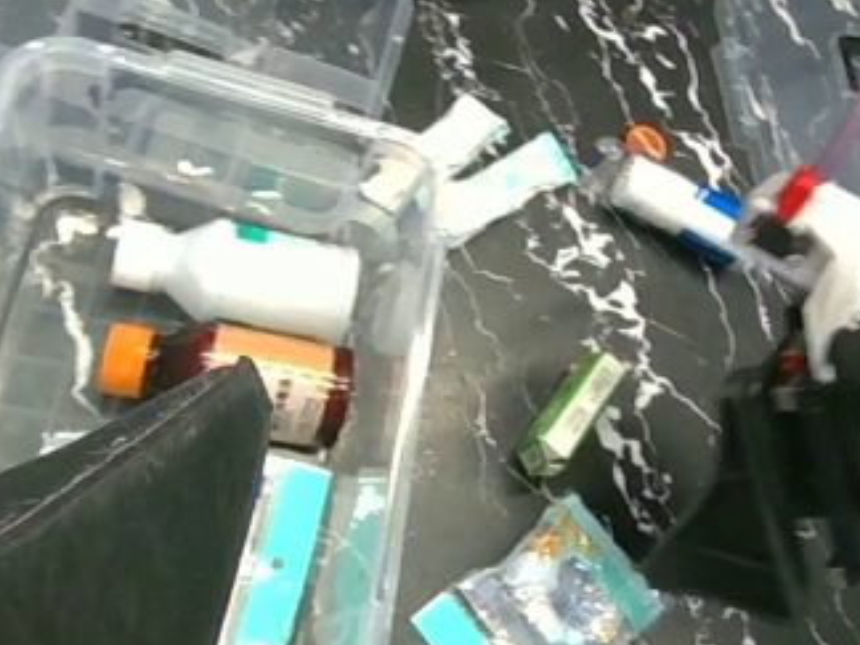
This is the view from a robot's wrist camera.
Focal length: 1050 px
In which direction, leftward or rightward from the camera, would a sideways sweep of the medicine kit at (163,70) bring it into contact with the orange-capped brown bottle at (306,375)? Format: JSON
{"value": "rightward"}
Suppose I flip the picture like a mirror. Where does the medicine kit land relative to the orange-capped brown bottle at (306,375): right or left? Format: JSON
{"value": "right"}
